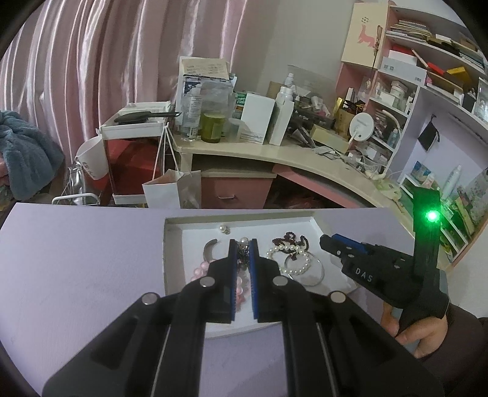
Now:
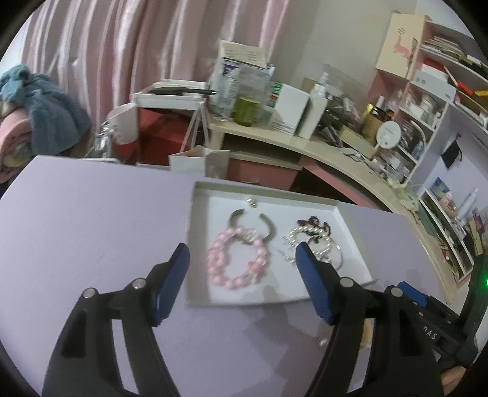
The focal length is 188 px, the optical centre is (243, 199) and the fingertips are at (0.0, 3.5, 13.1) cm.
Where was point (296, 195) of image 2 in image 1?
[269, 214]
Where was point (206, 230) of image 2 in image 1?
[182, 267]
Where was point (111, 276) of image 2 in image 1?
[99, 321]
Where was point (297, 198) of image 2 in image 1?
[270, 216]
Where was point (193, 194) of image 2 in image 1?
[165, 233]
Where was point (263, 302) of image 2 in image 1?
[244, 330]
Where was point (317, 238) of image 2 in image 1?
[295, 255]
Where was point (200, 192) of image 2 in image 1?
[172, 227]
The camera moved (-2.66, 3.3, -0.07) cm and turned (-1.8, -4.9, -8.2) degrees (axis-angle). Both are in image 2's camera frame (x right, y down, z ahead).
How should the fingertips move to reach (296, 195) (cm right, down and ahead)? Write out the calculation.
In image 1: (269, 214)
Lens distortion: small
With the camera's turn undone = (269, 214) rotated by (1.8, 4.9, 8.2) degrees = (283, 213)
Disparity in y = 213 - 195 = 18 px
Pixels from centre = 213 - 199 = 14 px
Depth = (focal length × move down - pixels from centre × move ahead) / disparity = (188 × 3.3 - 14 × (-0.07)) / 18 = (620.4 - (-0.98)) / 18 = 621.38 / 18 = 34.5 cm
Right of the camera ≈ 10.1 cm
Down from the camera ≈ -0.7 cm
Offset = (right, down, depth) - fingertips = (10.1, -0.7, 34.5) - (0.0, 3.5, 13.1) = (10.1, -4.2, 21.4) cm
Would closing now pinch that exact spot? no
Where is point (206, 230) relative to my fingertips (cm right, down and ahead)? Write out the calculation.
In image 1: (182, 267)
Lens distortion: too large to triangulate
Estimated depth ≈ 25.9 cm
Right of the camera ≈ -5.2 cm
Down from the camera ≈ 4.4 cm
Offset = (right, down, depth) - fingertips = (-5.2, 4.4, 25.9) - (0.0, 3.5, 13.1) = (-5.2, 0.9, 12.8) cm
Would closing now pinch that exact spot? no
